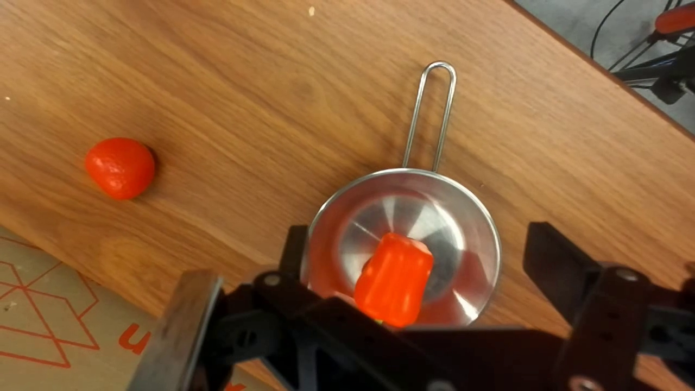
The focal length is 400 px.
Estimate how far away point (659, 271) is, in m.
0.29
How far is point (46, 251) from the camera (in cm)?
31.4
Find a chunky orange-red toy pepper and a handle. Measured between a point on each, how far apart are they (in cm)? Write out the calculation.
Chunky orange-red toy pepper: at (389, 287), depth ≈ 24.9 cm
Handle: at (440, 64), depth ≈ 24.8 cm
Gap across the image ≈ 14.2 cm
Depth gap = 24.9 - 24.8 = 0.1 cm
Total distance = √(gap across the image² + depth gap²) = √(14.2² + 0.1²) = 14.2 cm
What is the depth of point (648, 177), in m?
0.28
